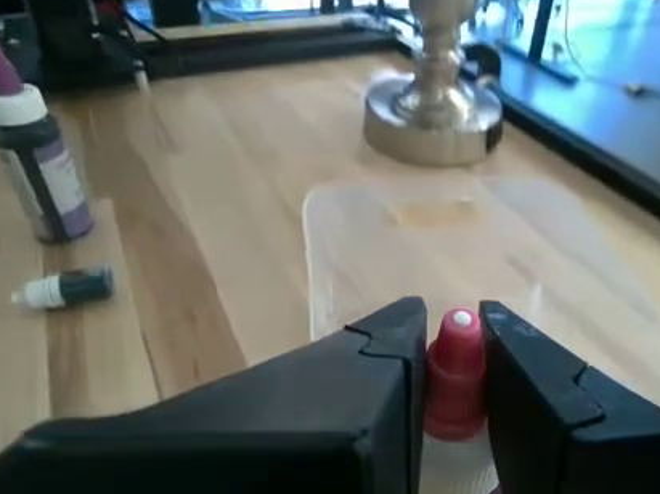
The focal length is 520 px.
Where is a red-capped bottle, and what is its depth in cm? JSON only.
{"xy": [458, 486], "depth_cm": 9.4}
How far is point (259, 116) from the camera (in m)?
0.497
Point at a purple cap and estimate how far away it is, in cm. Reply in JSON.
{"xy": [5, 84], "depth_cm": 27.9}
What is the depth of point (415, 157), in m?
0.443
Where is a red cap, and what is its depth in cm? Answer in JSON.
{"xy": [455, 372], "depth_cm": 8.9}
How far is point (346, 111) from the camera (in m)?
0.522
